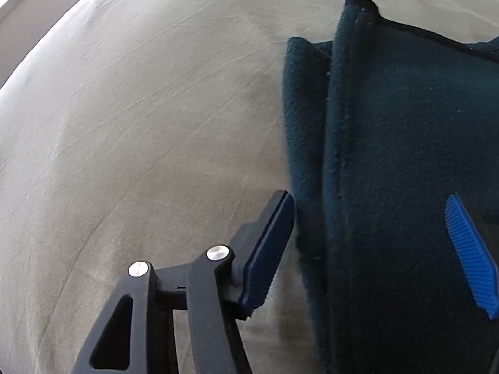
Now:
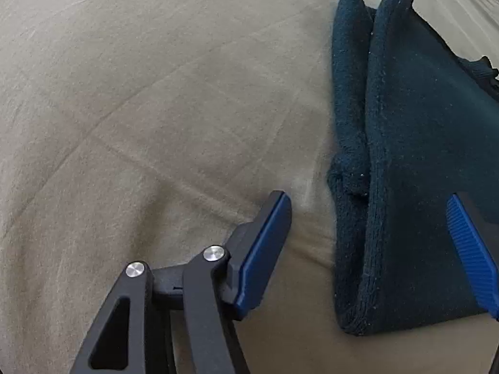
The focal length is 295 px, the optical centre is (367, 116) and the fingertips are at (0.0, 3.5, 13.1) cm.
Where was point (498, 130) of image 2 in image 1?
out of view
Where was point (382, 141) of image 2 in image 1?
[339, 208]
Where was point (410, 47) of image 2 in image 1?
[387, 65]
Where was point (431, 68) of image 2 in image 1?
[423, 76]
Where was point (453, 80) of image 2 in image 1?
[459, 77]
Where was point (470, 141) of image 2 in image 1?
[492, 147]
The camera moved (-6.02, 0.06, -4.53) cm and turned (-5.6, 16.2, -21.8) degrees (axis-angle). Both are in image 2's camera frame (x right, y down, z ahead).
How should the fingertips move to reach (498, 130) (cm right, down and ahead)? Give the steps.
Same point in image 1: out of view, so can't triangulate
Depth by eye: about 28.0 cm
Right of the camera: about 13.4 cm
Down from the camera: about 1.5 cm
Offset = (right, down, depth) - fingertips = (13.4, 1.5, 28.0) - (0.0, 3.5, 13.1) = (13.4, -2.0, 14.9) cm
Between the fingers? no
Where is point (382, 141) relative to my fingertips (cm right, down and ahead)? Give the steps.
Same point in image 1: (339, 208)
Lens distortion: small
Corrected for the turn = (339, 208) rotated by (5.6, -16.2, 21.8) degrees = (224, 150)
Disparity in x = 224 - 382 = -158 px
Pixels from centre = 224 - 367 = -143 px
Depth = (focal length * move right - pixels from centre * move ahead) / disparity = (295 * (-6.02) - (-143) * (-4.53)) / (-158) = (-1775.9 - 647.79) / (-158) = -2423.69 / (-158) = 15.3 cm
Right of the camera = (x - centre x) * depth / focal length = (382 - 367) * 15.3 / 295 = 0.8 cm
Down from the camera = (y - centre y) * depth / focal length = (141 - 116) * 15.3 / 295 = 1.3 cm
Offset = (right, down, depth) - fingertips = (0.8, 1.3, 15.3) - (0.0, 3.5, 13.1) = (0.8, -2.2, 2.2) cm
Between the fingers? no
